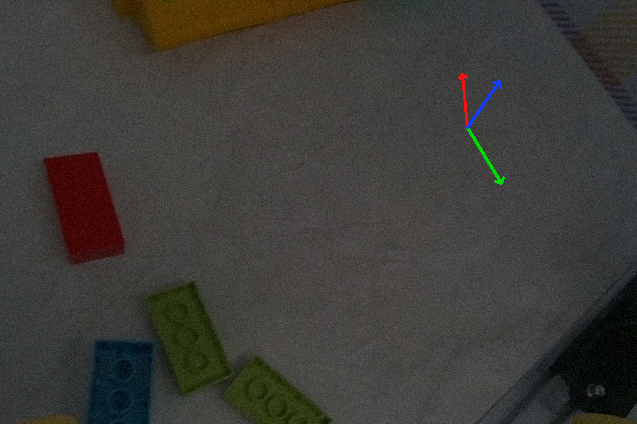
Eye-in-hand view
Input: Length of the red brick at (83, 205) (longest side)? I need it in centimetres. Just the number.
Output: 6.7
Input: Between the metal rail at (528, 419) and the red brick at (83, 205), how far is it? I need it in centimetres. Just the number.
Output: 35.0
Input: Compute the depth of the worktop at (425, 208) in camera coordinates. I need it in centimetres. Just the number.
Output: 40.8
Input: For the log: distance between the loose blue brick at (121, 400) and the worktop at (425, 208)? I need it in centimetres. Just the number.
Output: 27.5
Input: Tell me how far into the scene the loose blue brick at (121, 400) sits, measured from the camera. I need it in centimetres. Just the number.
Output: 25.1
